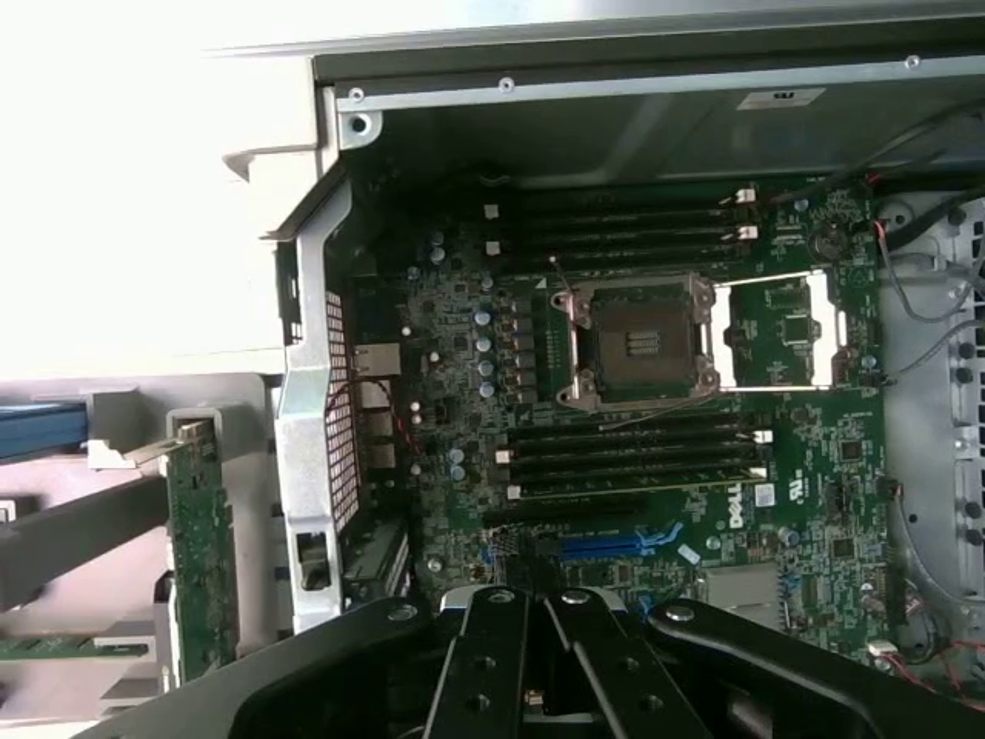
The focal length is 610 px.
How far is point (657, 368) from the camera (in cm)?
35.0
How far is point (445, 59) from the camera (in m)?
0.196
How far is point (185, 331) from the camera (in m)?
0.368
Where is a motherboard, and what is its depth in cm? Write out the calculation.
Location: (631, 376)
Edge pixels: (364, 433), (882, 417)
Apparent size = √((882 − 364)² + (433 − 417)²) = 518 px
True size ≈ 30.3 cm
Depth = focal length × true size ÷ apparent size = 610 × 30.3 ÷ 518 = 35.7 cm
